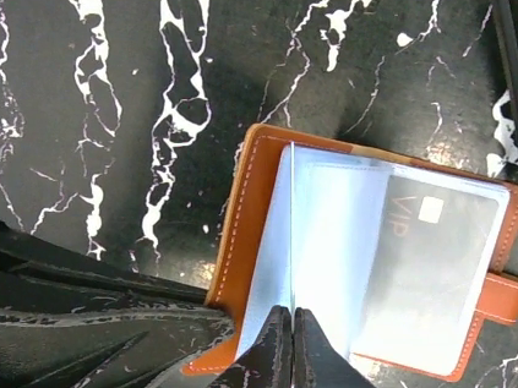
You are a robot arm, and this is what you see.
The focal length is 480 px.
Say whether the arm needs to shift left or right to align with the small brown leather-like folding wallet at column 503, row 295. right
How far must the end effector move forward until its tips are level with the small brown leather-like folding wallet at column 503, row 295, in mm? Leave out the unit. 51
